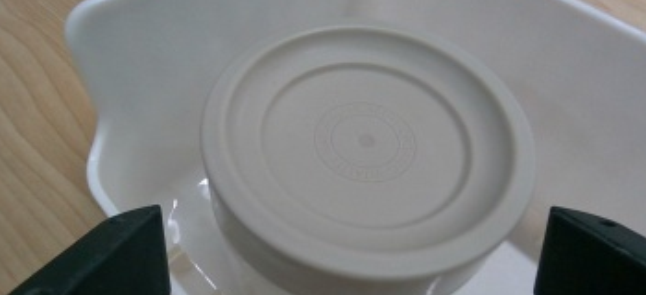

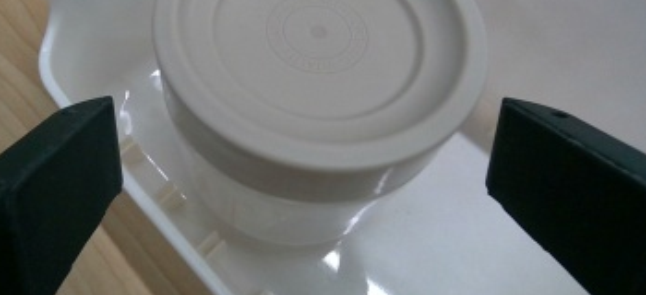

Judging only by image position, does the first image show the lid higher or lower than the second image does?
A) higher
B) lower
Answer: B) lower
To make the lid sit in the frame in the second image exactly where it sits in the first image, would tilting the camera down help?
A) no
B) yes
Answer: A) no
